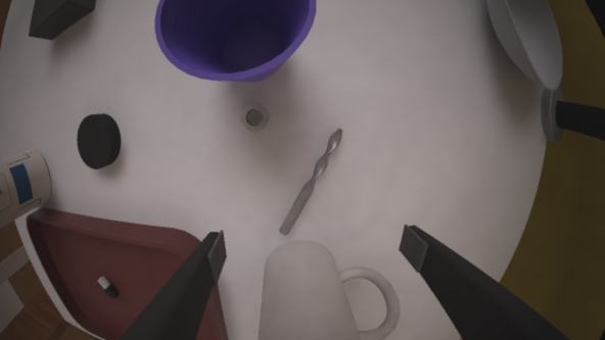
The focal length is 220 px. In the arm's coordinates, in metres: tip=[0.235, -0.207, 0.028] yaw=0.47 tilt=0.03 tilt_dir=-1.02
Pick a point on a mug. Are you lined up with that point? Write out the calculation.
Mug: pixel (315, 310)
Spot straight below the gripper: (300, 182)
Gap right in the picture ≈ 0.004 m
Gap up in the picture ≈ -0.055 m
Picture right, in the arm's axes = (cos(yaw), sin(yaw)) = (cos(0.47), sin(0.47)) = (0.892, 0.453)
Picture up, in the arm's axes = (-sin(yaw), cos(yaw)) = (-0.453, 0.892)
Move = gap right × picture right + gap up × picture up = 0.004 × (0.892, 0.453) + (-0.055) × (-0.453, 0.892) = (0.028, -0.047) m
New position = tip + move = (0.235, -0.207) + (0.028, -0.047) = (0.263, -0.254) m
Distance to move = √(0.028² + (-0.047)²) = 0.055 m
Lined up (within 0.02 m)? 0.055 ≥ 0.02, so no
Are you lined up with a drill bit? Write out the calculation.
Drill bit: pixel (311, 184)
Spot straight below the gripper: (300, 182)
Gap right in the picture ≈ 0.008 m
Gap up in the picture ≈ 0.002 m
Picture right, in the arm's axes = (cos(yaw), sin(yaw)) = (cos(0.47), sin(0.47)) = (0.892, 0.453)
Picture up, in the arm's axes = (-sin(yaw), cos(yaw)) = (-0.453, 0.892)
Move = gap right × picture right + gap up × picture up = 0.008 × (0.892, 0.453) + 0.002 × (-0.453, 0.892) = (0.006, 0.005) m
New position = tip + move = (0.235, -0.207) + (0.006, 0.005) = (0.241, -0.202) m
Distance to move = √(0.006² + 0.005²) = 0.008 m
Lined up (within 0.02 m)? 0.008 < 0.02, so yes
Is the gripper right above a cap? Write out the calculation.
Cap: pixel (98, 140)
Spot straight below the gripper: (300, 182)
Gap right in the picture ≈ -0.180 m
Gap up in the picture ≈ 0.049 m
Picture right, in the arm's axes = (cos(yaw), sin(yaw)) = (cos(0.47), sin(0.47)) = (0.892, 0.453)
Picture up, in the arm's axes = (-sin(yaw), cos(yaw)) = (-0.453, 0.892)
Move = gap right × picture right + gap up × picture up = -0.180 × (0.892, 0.453) + 0.049 × (-0.453, 0.892) = (-0.183, -0.038) m
New position = tip + move = (0.235, -0.207) + (-0.183, -0.038) = (0.052, -0.245) m
Distance to move = √((-0.183)² + (-0.038)²) = 0.187 m
Lined up (within 0.02 m)? 0.187 ≥ 0.02, so no
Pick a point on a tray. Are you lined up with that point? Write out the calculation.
Tray: pixel (121, 269)
Spot straight below the gripper: (300, 182)
Gap right in the picture ≈ -0.214 m
Gap up in the picture ≈ -0.107 m
Picture right, in the arm's axes = (cos(yaw), sin(yaw)) = (cos(0.47), sin(0.47)) = (0.892, 0.453)
Picture up, in the arm's axes = (-sin(yaw), cos(yaw)) = (-0.453, 0.892)
Move = gap right × picture right + gap up × picture up = -0.214 × (0.892, 0.453) + (-0.107) × (-0.453, 0.892) = (-0.142, -0.192) m
New position = tip + move = (0.235, -0.207) + (-0.142, -0.192) = (0.093, -0.399) m
Distance to move = √((-0.142)² + (-0.192)²) = 0.239 m
Lined up (within 0.02 m)? 0.239 ≥ 0.02, so no
